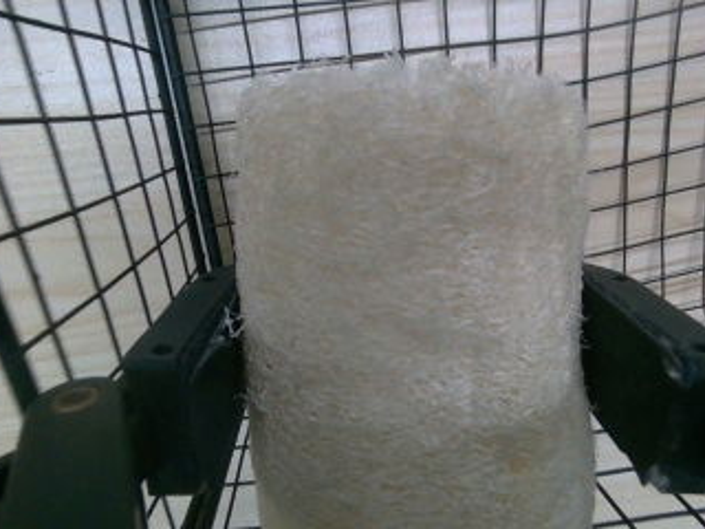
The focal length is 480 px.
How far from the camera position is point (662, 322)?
72 mm

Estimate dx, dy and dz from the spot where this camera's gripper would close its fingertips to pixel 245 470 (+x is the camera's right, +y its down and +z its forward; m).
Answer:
(-0.049, 0.064, 0.053)

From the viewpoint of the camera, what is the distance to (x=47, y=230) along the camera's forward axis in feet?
0.444

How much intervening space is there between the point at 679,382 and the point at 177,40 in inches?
5.03

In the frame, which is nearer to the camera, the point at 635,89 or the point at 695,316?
the point at 635,89

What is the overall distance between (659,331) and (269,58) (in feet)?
0.350

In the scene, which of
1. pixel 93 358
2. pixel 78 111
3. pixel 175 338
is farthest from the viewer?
pixel 93 358

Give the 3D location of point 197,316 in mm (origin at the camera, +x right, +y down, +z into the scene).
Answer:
(-25, 8, 77)

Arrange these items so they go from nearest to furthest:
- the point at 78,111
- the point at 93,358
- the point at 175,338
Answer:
the point at 175,338 → the point at 78,111 → the point at 93,358

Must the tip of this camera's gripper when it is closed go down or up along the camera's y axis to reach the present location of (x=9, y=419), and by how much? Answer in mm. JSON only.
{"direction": "down", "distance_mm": 42}

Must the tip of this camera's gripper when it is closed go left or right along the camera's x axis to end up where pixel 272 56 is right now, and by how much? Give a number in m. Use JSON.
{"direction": "left", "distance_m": 0.033}

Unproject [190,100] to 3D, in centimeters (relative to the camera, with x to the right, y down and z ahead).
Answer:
(-4.2, -4.3, 12.5)

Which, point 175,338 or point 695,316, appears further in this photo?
point 695,316

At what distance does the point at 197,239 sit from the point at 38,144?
0.156 ft

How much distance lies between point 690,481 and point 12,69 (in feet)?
0.547

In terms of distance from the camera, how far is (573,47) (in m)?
0.128

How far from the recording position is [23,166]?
13.0 centimetres

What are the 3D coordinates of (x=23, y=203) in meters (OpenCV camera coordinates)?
(-0.090, -0.017, 0.133)

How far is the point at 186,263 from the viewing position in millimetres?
139

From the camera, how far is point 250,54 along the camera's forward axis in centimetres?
12.3

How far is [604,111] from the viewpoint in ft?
0.437

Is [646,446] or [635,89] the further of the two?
[635,89]

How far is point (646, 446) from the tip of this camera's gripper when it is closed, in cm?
5.7

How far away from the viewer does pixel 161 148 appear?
130 millimetres

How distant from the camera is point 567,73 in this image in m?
0.130
